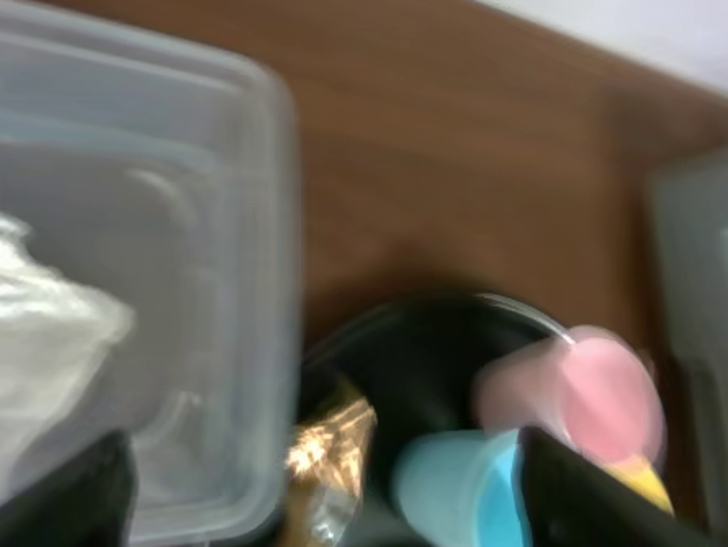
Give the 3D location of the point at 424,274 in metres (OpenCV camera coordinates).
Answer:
(0.042, 0.000, 0.377)

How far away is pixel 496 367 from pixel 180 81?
0.854 ft

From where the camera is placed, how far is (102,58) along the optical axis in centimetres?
20.3

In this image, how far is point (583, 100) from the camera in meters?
0.498

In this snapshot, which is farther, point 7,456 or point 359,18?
point 359,18

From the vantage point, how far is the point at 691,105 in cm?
58.1

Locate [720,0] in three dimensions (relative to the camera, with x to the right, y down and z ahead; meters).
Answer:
(0.308, -0.236, 0.474)

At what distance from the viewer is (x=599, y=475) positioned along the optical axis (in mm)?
76

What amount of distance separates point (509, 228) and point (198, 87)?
0.906ft

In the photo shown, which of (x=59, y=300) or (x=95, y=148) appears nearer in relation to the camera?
(x=59, y=300)

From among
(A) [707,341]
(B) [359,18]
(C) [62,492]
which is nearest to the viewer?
(C) [62,492]

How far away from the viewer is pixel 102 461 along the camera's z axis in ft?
0.263

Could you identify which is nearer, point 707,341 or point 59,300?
point 59,300

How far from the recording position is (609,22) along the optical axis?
1.615 ft

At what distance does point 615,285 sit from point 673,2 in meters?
0.251

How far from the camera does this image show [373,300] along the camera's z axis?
0.353m

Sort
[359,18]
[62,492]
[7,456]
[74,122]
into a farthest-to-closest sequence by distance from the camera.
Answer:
[359,18]
[74,122]
[7,456]
[62,492]

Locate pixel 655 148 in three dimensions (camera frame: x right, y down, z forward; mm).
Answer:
(285, -123, 537)

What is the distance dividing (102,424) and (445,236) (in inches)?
10.02

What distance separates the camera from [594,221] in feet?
1.549

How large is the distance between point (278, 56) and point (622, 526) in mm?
351

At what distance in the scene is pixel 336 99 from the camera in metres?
0.370

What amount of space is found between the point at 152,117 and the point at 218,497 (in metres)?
0.180
